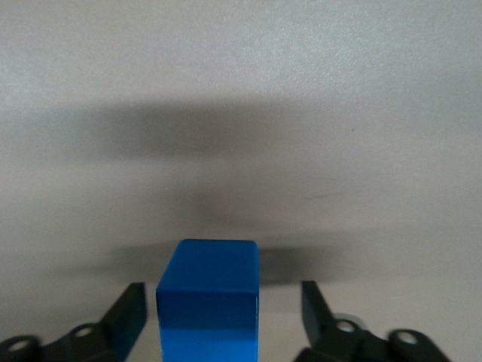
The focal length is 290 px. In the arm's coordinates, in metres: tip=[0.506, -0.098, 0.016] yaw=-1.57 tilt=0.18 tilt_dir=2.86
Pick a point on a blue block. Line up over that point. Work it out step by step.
Blue block: pixel (208, 288)
Where the gripper would land: (223, 288)
Error right in the picture ~ -0.003 m
Error up in the picture ~ 0.020 m
Picture right, in the arm's axes = (cos(yaw), sin(yaw)) = (cos(-1.57), sin(-1.57)) = (0.001, -1.000)
Picture up, in the arm's axes = (-sin(yaw), cos(yaw)) = (1.000, 0.001)
Move = error right * picture right + error up * picture up = -0.003 * (0.001, -1.000) + 0.020 * (1.000, 0.001) = (0.020, 0.003) m
Goal = tip + move = (0.506, -0.098) + (0.020, 0.003) = (0.526, -0.095) m
Distance to move = sqrt(0.020**2 + 0.003**2) = 0.02022 m
Lined up to begin with (within 0.02 m)? 0.02022 >= 0.02, so no
